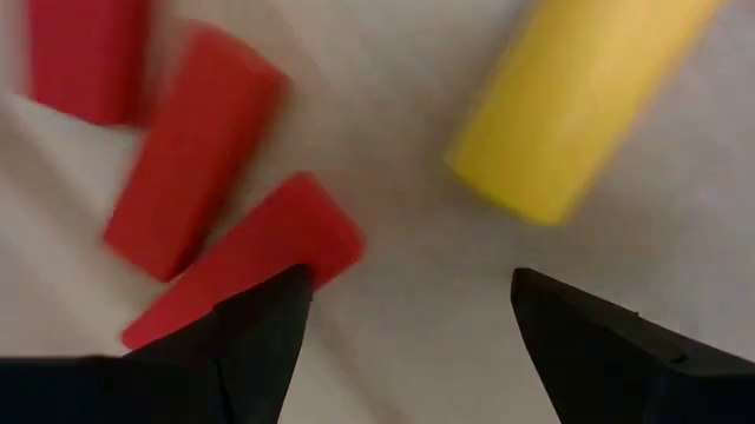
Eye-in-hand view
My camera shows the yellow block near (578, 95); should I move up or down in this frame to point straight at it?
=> up
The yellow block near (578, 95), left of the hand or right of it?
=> right
